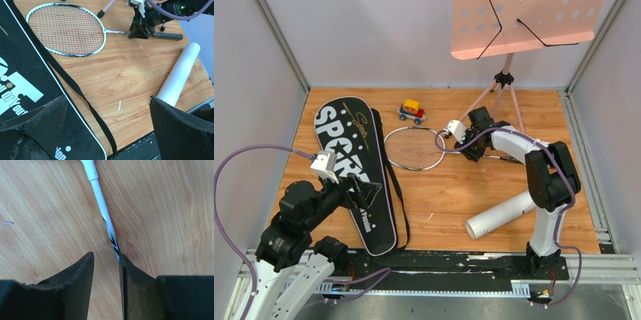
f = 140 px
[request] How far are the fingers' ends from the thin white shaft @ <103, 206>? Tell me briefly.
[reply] The distance separating the thin white shaft @ <103, 206> from the fingertips is 2.0 inches.
